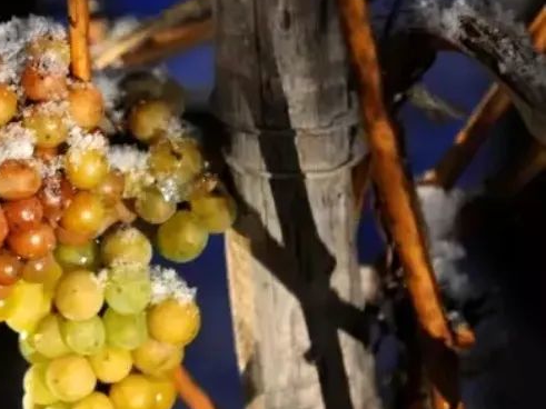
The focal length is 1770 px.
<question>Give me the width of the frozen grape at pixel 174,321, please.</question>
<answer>1.4 centimetres</answer>
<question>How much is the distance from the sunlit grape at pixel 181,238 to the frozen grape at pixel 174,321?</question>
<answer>2.2 centimetres</answer>
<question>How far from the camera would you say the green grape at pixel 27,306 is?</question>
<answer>45.8 centimetres</answer>
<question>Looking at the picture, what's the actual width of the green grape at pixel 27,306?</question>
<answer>1.3 centimetres</answer>
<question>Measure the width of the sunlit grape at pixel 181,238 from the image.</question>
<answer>1.3 centimetres</answer>
